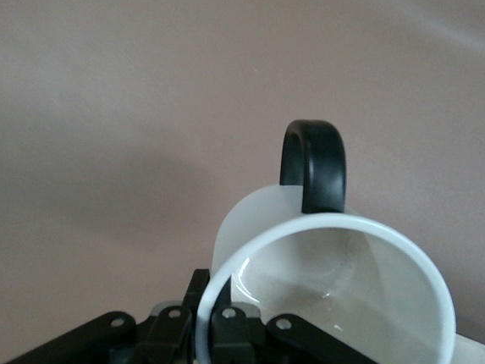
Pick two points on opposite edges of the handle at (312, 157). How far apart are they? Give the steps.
Real size ≈ 3.8 cm
Edges: (312, 120), (312, 212)
Apparent size = 212 − 120 = 92 px
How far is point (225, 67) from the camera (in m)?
0.376
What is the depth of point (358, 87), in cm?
38.2
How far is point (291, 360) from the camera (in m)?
0.102
